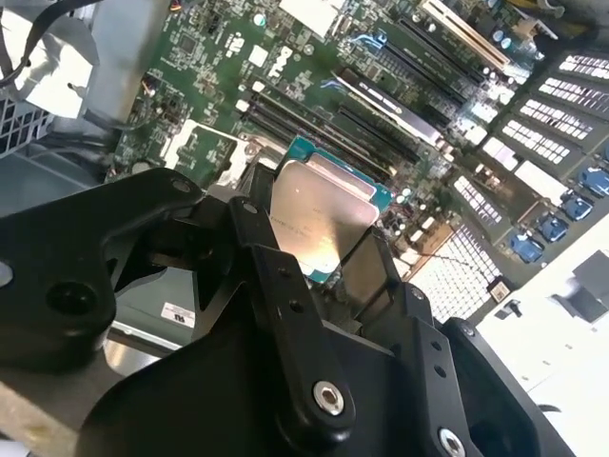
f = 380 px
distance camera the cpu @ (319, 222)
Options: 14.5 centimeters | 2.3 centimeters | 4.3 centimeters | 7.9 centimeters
14.5 centimeters
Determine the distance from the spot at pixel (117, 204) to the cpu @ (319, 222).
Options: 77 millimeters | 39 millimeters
77 millimeters
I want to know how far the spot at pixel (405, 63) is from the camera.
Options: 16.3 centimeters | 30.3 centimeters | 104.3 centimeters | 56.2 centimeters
30.3 centimeters
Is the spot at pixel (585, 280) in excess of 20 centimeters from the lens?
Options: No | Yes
Yes
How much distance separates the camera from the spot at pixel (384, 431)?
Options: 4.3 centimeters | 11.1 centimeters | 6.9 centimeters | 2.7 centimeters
6.9 centimeters
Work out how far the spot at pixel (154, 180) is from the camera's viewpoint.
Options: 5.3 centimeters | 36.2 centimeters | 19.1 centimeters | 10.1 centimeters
10.1 centimeters
